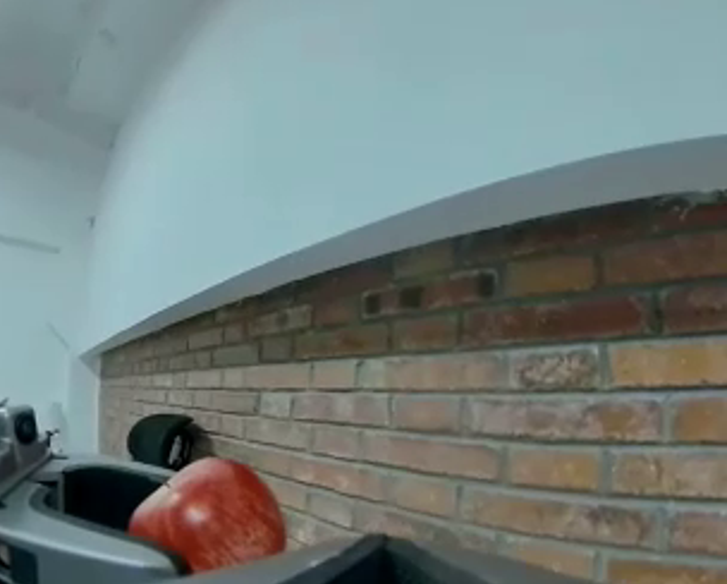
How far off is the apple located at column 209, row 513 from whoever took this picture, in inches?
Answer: 5.4in
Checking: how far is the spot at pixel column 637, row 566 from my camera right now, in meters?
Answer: 0.243m
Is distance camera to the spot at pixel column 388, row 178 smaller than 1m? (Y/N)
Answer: Y
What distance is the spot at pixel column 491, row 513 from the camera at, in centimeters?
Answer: 36.9cm
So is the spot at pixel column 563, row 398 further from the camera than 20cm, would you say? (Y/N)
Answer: Y
